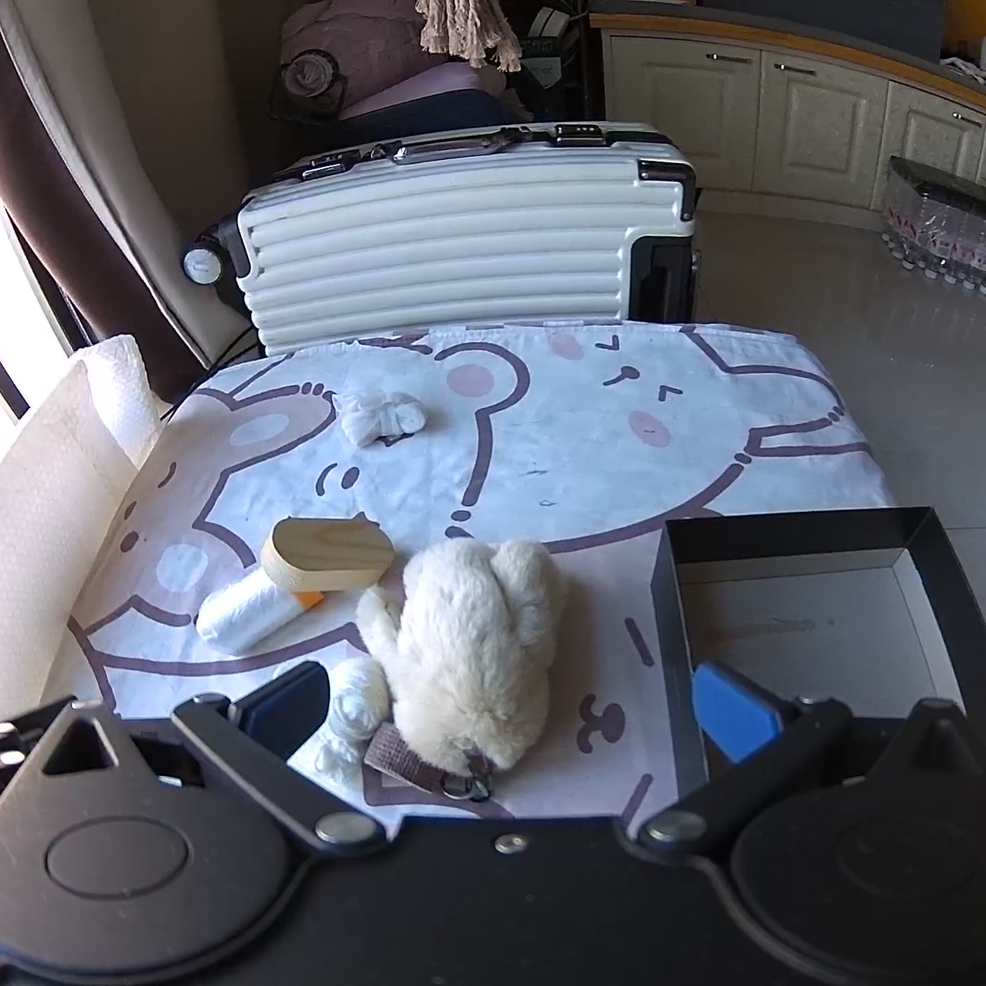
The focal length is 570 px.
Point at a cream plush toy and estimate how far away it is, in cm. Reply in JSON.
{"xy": [468, 648], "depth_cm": 27.1}
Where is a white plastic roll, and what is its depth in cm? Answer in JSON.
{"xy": [240, 614], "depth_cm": 34.4}
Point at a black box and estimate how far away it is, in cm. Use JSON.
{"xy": [855, 607], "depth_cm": 33.7}
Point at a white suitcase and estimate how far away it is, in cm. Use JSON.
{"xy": [569, 221], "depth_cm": 48.0}
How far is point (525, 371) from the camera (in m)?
0.523
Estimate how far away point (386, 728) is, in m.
0.284
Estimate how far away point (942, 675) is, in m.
0.284
